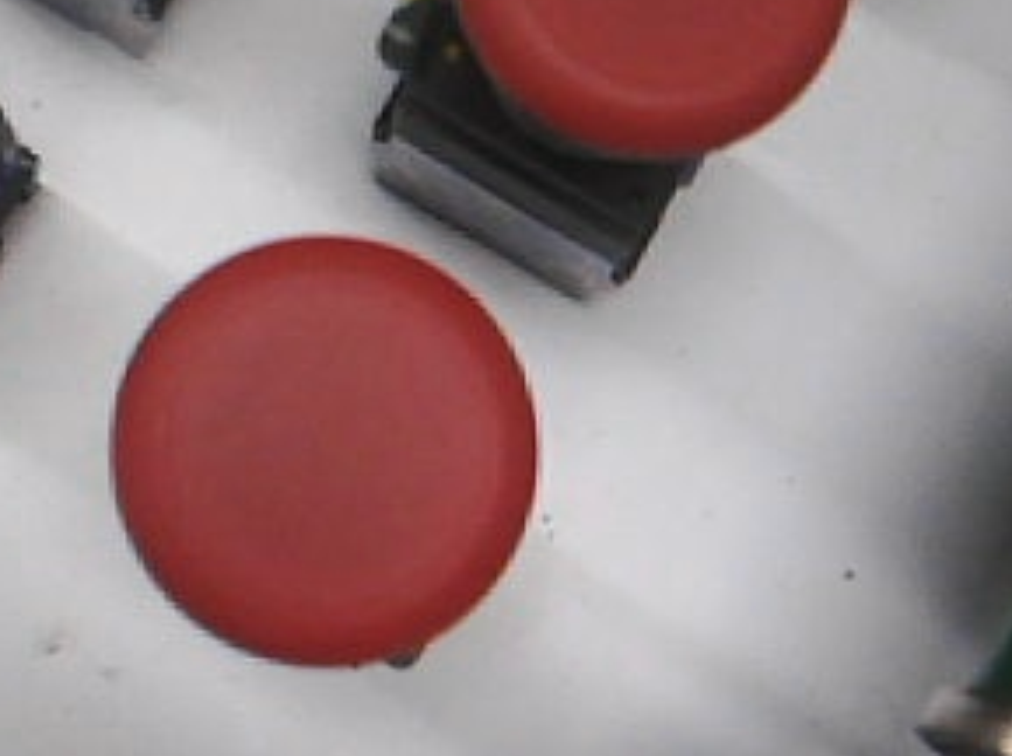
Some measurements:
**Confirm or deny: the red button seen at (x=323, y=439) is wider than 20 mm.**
yes

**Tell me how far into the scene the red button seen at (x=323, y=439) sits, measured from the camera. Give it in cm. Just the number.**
15.1

